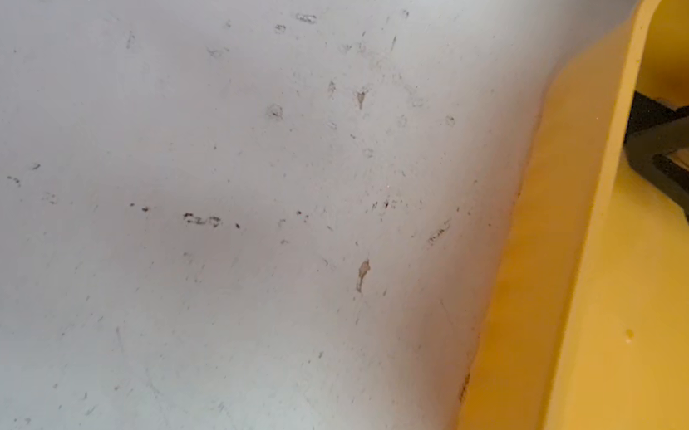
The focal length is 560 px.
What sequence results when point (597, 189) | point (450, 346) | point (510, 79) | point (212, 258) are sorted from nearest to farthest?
point (597, 189) < point (212, 258) < point (450, 346) < point (510, 79)

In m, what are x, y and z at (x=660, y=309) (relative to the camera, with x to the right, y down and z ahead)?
(0.141, 0.039, 0.248)

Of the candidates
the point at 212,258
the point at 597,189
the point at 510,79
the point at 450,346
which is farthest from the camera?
the point at 510,79

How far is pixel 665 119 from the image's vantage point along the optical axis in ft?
0.756

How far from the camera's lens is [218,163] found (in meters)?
0.193

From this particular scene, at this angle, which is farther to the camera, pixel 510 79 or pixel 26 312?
pixel 510 79

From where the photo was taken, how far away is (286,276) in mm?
196

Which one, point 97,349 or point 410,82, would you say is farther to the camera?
point 410,82

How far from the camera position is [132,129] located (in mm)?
185

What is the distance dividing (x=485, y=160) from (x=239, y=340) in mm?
118

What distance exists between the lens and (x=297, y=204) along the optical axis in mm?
200

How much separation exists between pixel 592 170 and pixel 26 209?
0.173 metres

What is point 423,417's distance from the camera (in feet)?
0.676

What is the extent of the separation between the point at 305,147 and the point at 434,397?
0.097 metres

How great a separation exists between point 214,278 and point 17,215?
0.061 m

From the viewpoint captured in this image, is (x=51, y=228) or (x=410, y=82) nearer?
(x=51, y=228)

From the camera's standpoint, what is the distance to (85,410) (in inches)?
6.76

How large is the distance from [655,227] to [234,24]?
20.4cm

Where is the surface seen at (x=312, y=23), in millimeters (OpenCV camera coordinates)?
(-12, -70, 211)

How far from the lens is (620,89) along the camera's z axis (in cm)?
17.3

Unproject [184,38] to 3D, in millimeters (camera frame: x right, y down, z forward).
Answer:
(-56, -58, 194)

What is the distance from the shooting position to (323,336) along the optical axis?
0.649 feet
